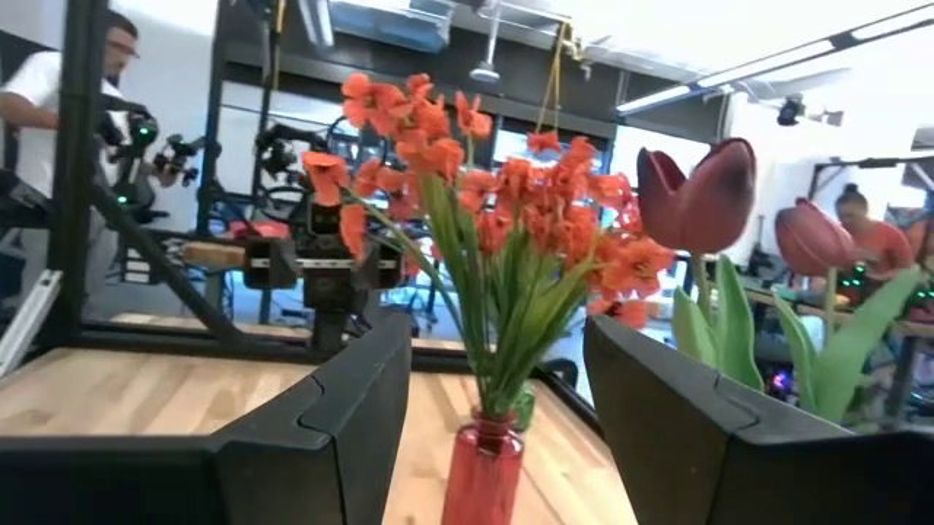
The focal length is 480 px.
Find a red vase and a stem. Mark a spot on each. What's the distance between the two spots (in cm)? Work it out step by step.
Red vase: pixel (488, 442), depth ~ 33.8 cm
Stem: pixel (698, 260), depth ~ 18.7 cm
Difference in the image plane ~ 15.2 cm
Depth difference = 33.8 - 18.7 = 15.1 cm
Total distance = sqrt(difference in the image plane**2 + depth difference**2) = sqrt(15.2**2 + 15.1**2) = 21.4 cm
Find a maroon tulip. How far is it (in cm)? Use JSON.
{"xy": [695, 209], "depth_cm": 18.1}
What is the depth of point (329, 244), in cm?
59.2
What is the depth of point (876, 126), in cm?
429.8
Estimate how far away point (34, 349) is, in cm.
62.7
